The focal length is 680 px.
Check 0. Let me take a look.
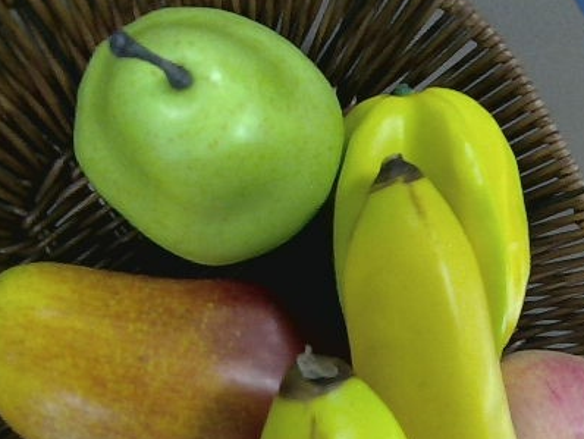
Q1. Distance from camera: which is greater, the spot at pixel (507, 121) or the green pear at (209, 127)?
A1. The spot at pixel (507, 121)

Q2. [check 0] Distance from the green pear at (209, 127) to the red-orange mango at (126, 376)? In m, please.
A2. 0.072 metres

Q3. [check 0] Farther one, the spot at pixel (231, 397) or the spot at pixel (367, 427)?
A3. The spot at pixel (231, 397)

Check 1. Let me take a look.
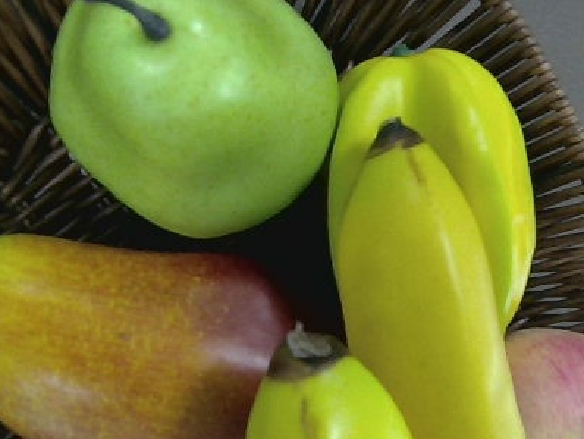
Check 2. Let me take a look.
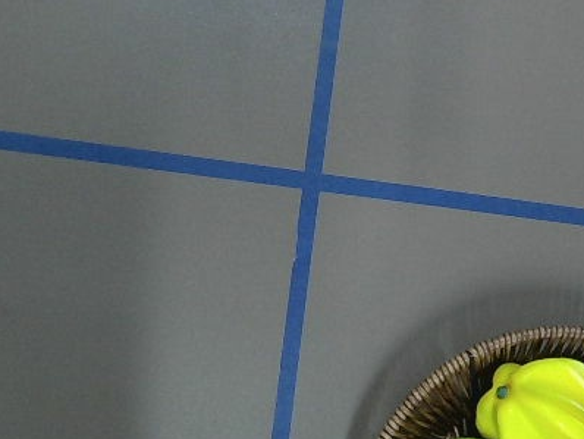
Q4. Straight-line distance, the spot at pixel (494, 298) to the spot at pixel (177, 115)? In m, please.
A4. 0.209 metres

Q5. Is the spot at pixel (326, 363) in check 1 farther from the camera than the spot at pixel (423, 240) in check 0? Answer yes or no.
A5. No

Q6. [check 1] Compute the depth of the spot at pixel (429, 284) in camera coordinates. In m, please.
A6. 0.153 metres

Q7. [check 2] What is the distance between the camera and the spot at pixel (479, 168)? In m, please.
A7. 0.392 metres

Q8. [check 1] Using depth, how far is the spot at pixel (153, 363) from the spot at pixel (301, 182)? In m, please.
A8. 0.060 metres

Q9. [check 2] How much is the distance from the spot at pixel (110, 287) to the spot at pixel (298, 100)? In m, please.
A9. 0.147 metres

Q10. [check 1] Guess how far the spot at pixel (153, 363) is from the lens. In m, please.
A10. 0.169 metres

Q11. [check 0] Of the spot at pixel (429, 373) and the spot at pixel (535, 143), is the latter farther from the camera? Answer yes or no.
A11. Yes

